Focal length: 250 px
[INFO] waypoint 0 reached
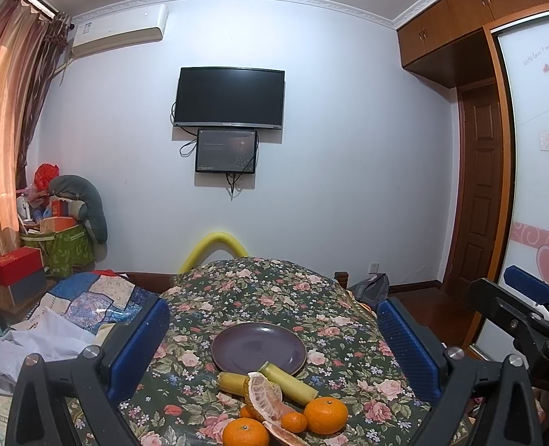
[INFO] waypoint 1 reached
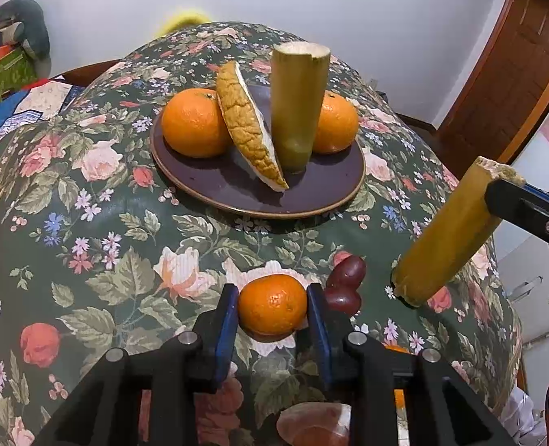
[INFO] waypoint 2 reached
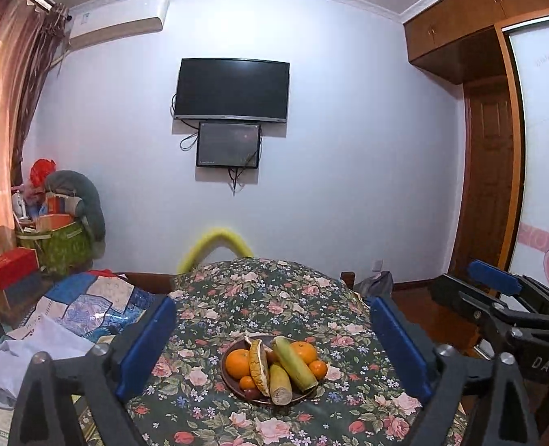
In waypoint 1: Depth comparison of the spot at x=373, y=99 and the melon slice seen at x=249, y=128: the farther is the spot at x=373, y=99.
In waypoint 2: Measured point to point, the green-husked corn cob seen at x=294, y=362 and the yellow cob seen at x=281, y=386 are 6.0 centimetres apart.
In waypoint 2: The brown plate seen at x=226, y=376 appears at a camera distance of 38.9 centimetres.
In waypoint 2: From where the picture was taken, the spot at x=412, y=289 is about 207.3 centimetres away.
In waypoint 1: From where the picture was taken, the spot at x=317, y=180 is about 20.7 centimetres away.
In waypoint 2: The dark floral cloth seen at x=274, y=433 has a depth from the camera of 27.7 centimetres.
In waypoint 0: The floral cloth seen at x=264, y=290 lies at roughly 78.6 centimetres from the camera.
